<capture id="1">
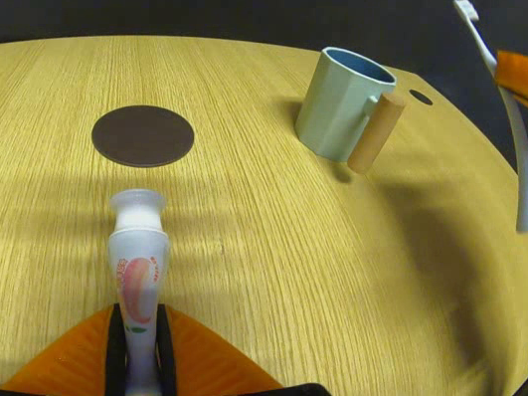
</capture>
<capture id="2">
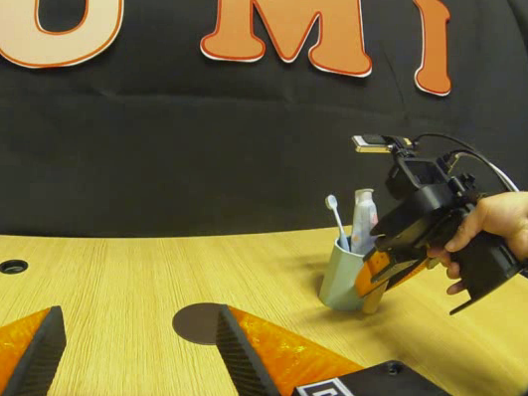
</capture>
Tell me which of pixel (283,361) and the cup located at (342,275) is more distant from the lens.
the cup located at (342,275)

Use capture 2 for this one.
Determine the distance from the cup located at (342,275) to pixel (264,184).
31 cm

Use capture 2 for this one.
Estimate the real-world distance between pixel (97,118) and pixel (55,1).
30 cm

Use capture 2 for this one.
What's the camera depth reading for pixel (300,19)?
58 cm

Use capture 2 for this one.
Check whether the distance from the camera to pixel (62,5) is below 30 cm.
no

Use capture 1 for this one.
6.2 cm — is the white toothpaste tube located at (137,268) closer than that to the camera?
no

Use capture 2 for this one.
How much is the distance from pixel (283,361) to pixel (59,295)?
47 cm

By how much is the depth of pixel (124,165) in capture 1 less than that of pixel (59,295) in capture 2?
16 cm

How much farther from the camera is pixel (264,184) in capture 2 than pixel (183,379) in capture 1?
63 cm

